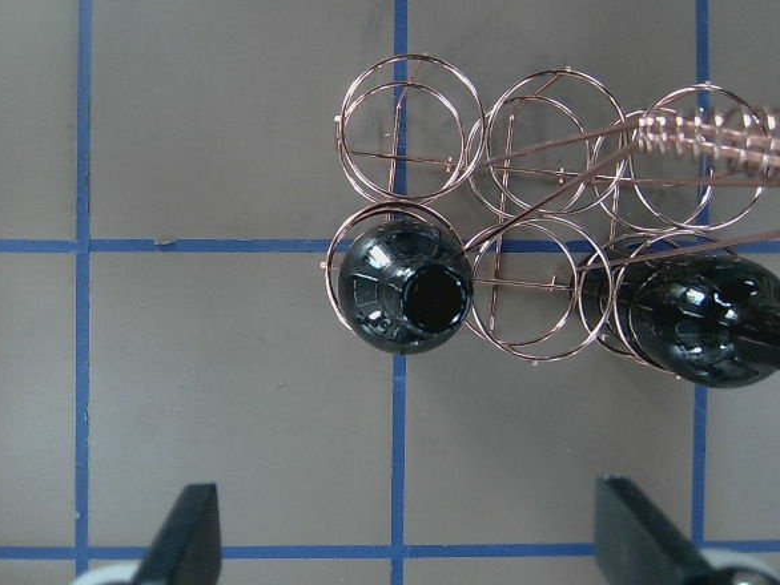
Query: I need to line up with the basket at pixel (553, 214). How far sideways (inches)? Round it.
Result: About 5 in right, I think.
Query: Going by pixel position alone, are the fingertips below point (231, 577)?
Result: No.
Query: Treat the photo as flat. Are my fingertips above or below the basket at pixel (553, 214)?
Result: In the photo, the fingertips are below the basket at pixel (553, 214).
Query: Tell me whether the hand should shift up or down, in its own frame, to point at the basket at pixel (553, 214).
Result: Move up.
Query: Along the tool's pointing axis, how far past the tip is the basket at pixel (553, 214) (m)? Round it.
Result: Around 0.30 m to go.
